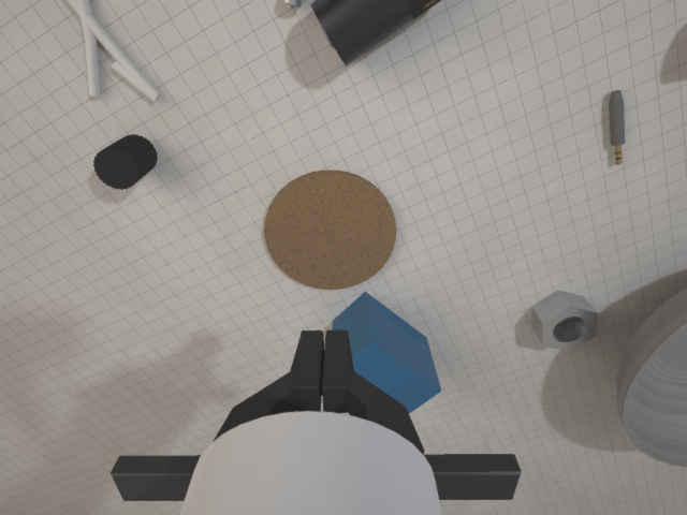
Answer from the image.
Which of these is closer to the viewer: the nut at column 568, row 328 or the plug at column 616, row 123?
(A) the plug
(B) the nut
(A) the plug
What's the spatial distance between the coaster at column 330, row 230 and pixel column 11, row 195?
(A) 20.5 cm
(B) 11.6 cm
(A) 20.5 cm
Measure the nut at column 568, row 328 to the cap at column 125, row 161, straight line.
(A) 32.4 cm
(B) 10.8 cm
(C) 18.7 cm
(A) 32.4 cm
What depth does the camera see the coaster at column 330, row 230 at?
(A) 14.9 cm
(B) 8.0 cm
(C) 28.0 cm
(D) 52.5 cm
(C) 28.0 cm
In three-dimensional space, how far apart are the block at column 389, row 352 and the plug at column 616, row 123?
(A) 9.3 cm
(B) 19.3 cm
(B) 19.3 cm
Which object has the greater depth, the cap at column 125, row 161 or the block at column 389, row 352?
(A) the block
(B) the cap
(A) the block
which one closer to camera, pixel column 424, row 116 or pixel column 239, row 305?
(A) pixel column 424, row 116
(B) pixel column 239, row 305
(A) pixel column 424, row 116
